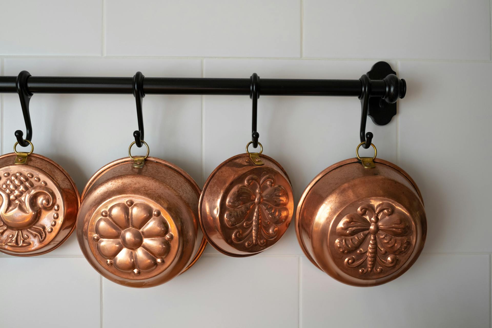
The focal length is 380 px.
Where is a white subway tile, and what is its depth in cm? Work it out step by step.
Location: (290, 124)
Opposite edges: (203, 116), (395, 133)
Size in the image = sqrt((395 - 203)^2 + (133 - 116)^2) = 193 px
True size ≈ 20.0 cm
Depth = focal length * true size / size in the image = 380 * 20.0 / 193 = 39.4 cm
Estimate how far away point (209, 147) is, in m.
0.39
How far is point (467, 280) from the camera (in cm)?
40.3
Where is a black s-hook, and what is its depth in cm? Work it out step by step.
Location: (139, 101)
Opposite edges: (137, 72), (140, 146)
Size in the image = sqrt((140 - 137)^2 + (146 - 72)^2) = 74 px
True size ≈ 7.0 cm
Depth = focal length * true size / size in the image = 380 * 7.0 / 74 = 35.9 cm
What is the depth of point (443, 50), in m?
0.40
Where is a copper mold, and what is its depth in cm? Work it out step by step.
Location: (362, 222)
Opposite edges: (296, 210), (426, 233)
Size in the image = sqrt((426 - 296)^2 + (233 - 210)^2) = 132 px
True size ≈ 12.4 cm
Depth = focal length * true size / size in the image = 380 * 12.4 / 132 = 35.7 cm
